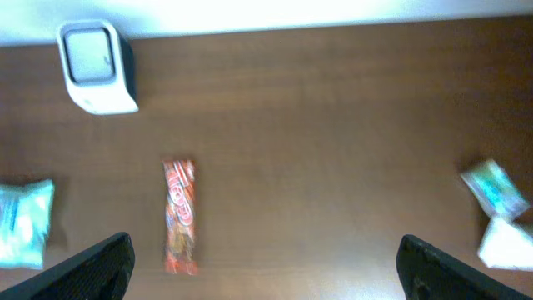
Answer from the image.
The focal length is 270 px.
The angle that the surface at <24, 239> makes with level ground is 38°.
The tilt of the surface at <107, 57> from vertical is 72°.
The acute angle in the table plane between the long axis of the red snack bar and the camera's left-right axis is 85°.
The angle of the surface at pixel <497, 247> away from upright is 55°.
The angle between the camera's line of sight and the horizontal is 79°.
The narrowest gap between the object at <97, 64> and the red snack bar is 0.098 m.
